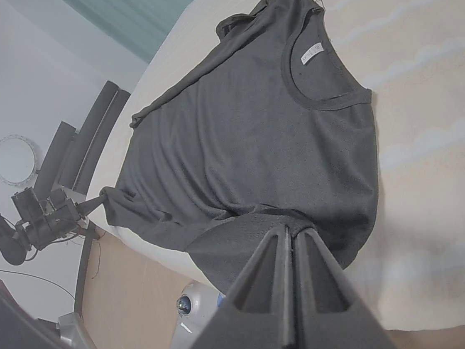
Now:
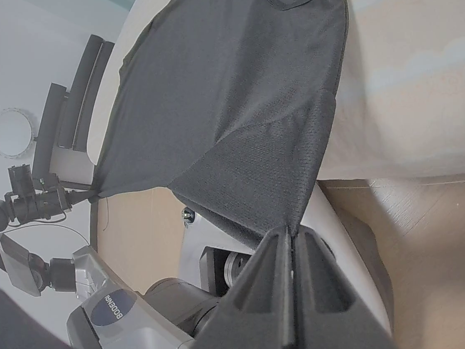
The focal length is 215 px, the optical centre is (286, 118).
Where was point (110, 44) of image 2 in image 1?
[126, 93]
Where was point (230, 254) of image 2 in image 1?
out of view
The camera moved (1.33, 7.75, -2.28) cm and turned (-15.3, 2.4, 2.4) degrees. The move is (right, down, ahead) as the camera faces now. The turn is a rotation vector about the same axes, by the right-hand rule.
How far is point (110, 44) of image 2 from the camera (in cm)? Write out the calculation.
In image 1: (126, 93)
Lens distortion: too large to triangulate
Estimated depth ≈ 185.5 cm
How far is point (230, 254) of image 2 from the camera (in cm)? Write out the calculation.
In image 1: out of view, so can't triangulate
Estimated depth ≈ 44.8 cm
